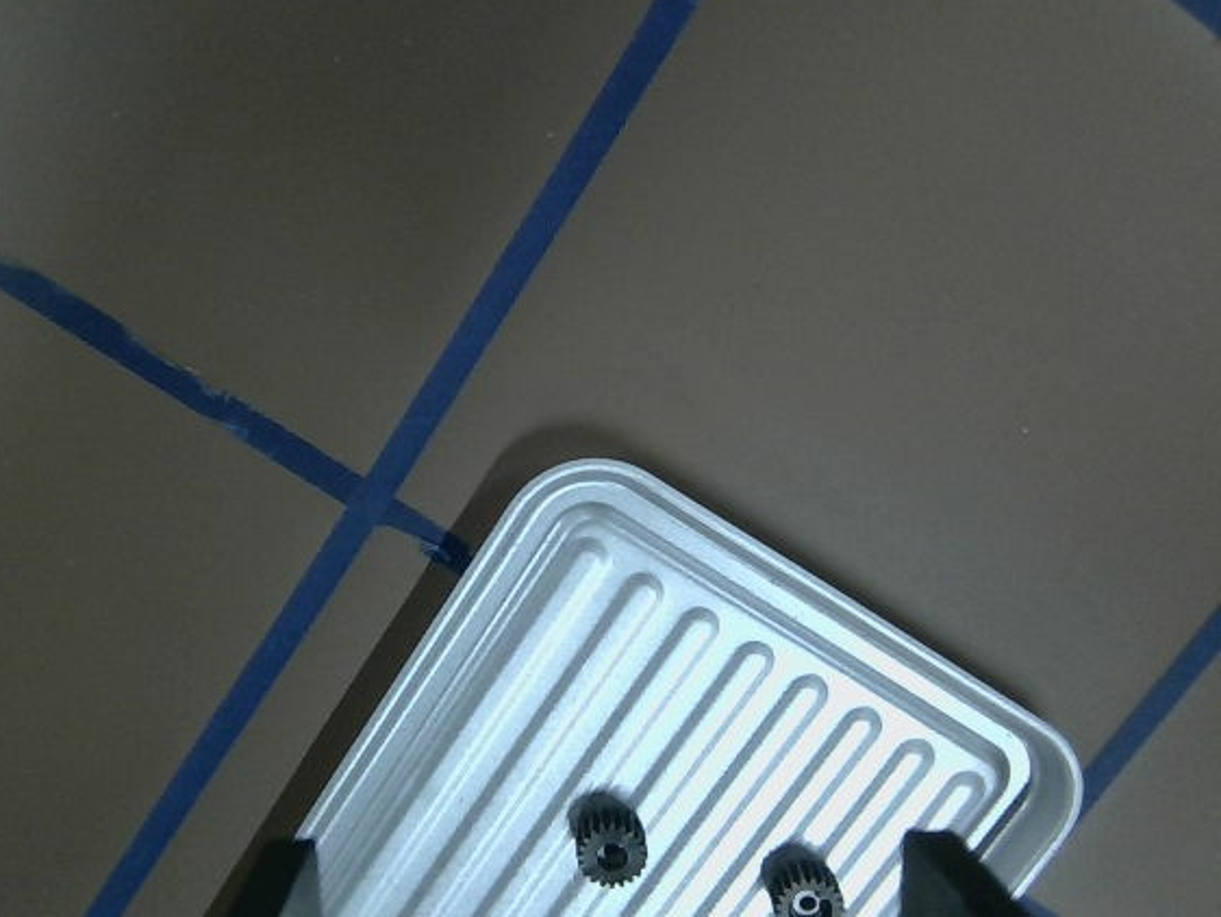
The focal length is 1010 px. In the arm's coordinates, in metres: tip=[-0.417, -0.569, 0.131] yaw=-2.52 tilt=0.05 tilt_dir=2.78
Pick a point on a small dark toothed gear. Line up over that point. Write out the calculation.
Small dark toothed gear: at (609, 837)
Spot straight below the gripper: (557, 619)
Error right in the image ~ 0.015 m
Error up in the image ~ -0.067 m
Image right, in the arm's axes = (cos(yaw), sin(yaw)) = (cos(-2.52), sin(-2.52)) = (-0.813, -0.582)
Image up, in the arm's axes = (-sin(yaw), cos(yaw)) = (0.582, -0.813)
Move = error right * image right + error up * image up = 0.015 * (-0.813, -0.582) + (-0.067) * (0.582, -0.813) = (-0.051, 0.046) m
Goal = tip + move = (-0.417, -0.569) + (-0.051, 0.046) = (-0.468, -0.523) m
Length of the move = sqrt((-0.051)**2 + 0.046**2) = 0.069 m
Lined up already (within 0.02 m)? 0.069 >= 0.02, so no
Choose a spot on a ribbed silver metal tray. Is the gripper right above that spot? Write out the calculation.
Ribbed silver metal tray: at (624, 646)
Spot straight below the gripper: (557, 619)
Error right in the image ~ 0.020 m
Error up in the image ~ -0.010 m
Image right, in the arm's axes = (cos(yaw), sin(yaw)) = (cos(-2.52), sin(-2.52)) = (-0.813, -0.582)
Image up, in the arm's axes = (-sin(yaw), cos(yaw)) = (0.582, -0.813)
Move = error right * image right + error up * image up = 0.020 * (-0.813, -0.582) + (-0.010) * (0.582, -0.813) = (-0.022, -0.004) m
Goal = tip + move = (-0.417, -0.569) + (-0.022, -0.004) = (-0.439, -0.573) m
Length of the move = sqrt((-0.022)**2 + (-0.004)**2) = 0.022 m
Lined up (within 0.02 m)? 0.022 >= 0.02, so no
